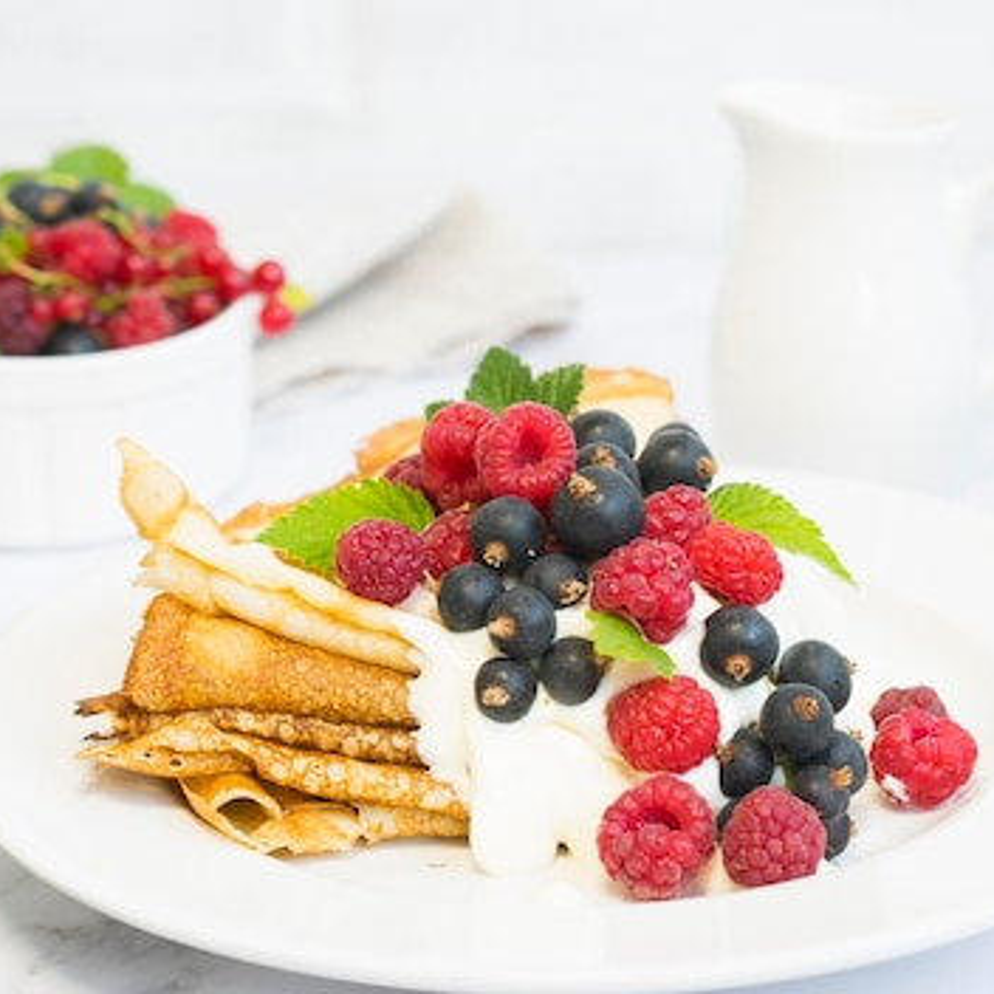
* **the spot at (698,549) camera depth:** 713 millimetres
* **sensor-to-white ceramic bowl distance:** 869 millimetres
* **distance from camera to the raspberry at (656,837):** 668 millimetres
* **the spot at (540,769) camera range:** 694 millimetres
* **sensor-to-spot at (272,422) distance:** 977 millimetres
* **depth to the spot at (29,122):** 1215 millimetres
